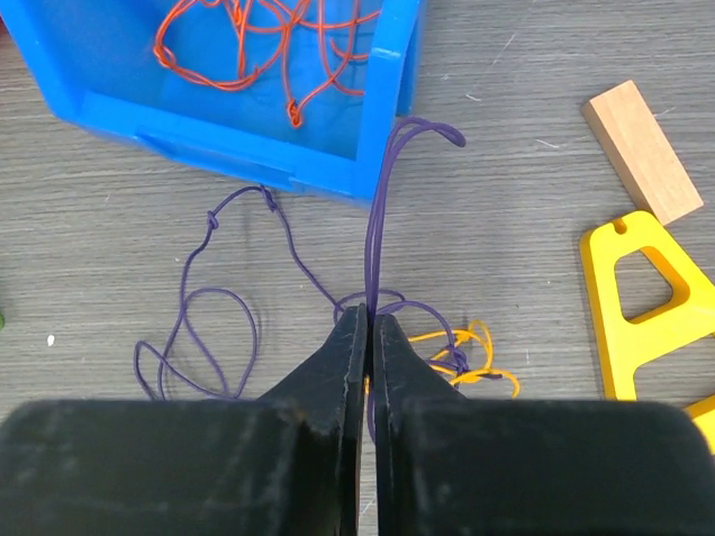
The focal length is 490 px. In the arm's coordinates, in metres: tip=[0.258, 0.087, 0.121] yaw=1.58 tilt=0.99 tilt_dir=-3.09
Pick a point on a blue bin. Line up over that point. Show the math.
Blue bin: at (83, 36)
Where the gripper would land: (385, 321)
Gap right in the picture ≈ -0.126 m
Gap up in the picture ≈ 0.120 m
Picture right, in the arm's axes = (cos(yaw), sin(yaw)) = (cos(1.58), sin(1.58)) = (-0.009, 1.000)
Picture up, in the arm's axes = (-sin(yaw), cos(yaw)) = (-1.000, -0.009)
Move = gap right · picture right + gap up · picture up = -0.126 · (-0.009, 1.000) + 0.120 · (-1.000, -0.009) = (-0.119, -0.127) m
Target = tip + move = (0.258, 0.087) + (-0.119, -0.127) = (0.139, -0.040) m
Length of the move = √((-0.119)² + (-0.127)²) = 0.174 m
Lined up to begin with (within 0.02 m)? 0.174 ≥ 0.02, so no
